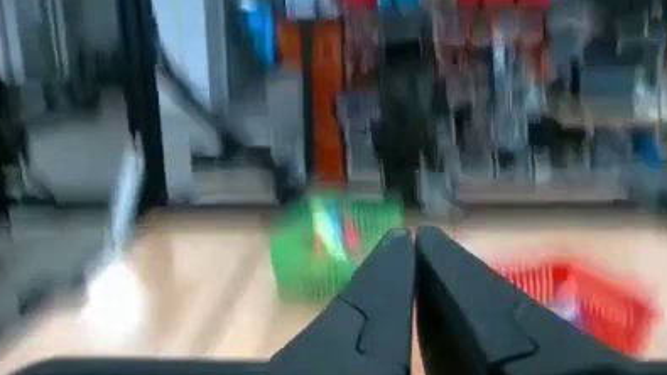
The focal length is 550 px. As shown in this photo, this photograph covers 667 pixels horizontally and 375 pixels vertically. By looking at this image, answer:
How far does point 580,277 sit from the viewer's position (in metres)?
0.483

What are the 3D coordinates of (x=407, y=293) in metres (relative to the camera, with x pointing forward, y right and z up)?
(0.076, 0.010, -0.014)

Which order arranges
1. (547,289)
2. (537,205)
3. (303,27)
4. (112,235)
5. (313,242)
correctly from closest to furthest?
(547,289) < (313,242) < (112,235) < (537,205) < (303,27)

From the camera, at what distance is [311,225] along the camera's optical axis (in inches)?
23.87

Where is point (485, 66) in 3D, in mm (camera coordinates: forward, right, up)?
(2160, 613, 486)

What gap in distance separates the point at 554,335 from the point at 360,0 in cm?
257.7

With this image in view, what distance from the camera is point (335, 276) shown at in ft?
1.722

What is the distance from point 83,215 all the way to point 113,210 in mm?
90

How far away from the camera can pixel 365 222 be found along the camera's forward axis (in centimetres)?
63.6

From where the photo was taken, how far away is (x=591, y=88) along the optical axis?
2117mm

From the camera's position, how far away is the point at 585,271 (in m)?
0.484

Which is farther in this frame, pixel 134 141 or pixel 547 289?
pixel 134 141

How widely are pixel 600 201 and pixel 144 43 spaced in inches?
26.42

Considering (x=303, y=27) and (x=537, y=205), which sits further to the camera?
(x=303, y=27)

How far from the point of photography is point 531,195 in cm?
81.8

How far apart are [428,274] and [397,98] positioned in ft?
1.736

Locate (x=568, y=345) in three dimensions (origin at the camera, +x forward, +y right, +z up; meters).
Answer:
(0.061, 0.026, -0.018)

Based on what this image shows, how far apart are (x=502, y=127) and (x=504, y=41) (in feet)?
1.130

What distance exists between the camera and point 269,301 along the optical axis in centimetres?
55.0

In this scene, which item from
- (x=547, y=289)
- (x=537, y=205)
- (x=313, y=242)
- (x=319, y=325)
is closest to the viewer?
(x=319, y=325)

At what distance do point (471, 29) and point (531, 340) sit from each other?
7.286 feet

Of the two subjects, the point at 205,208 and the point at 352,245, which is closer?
the point at 352,245

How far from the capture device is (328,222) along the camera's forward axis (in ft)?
2.018
